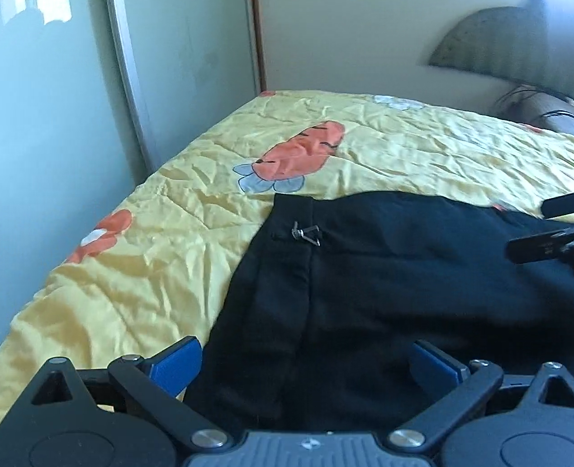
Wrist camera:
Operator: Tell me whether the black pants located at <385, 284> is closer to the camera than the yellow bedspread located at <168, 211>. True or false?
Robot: true
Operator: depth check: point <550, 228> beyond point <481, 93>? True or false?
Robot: false
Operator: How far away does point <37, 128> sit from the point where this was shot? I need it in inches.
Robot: The depth is 21.9 inches.
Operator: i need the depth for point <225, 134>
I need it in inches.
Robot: 20.6 inches.
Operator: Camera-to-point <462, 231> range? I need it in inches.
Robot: Point <462, 231> sits about 11.5 inches away.
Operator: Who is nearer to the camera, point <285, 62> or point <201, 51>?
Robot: The nearer one is point <201, 51>.
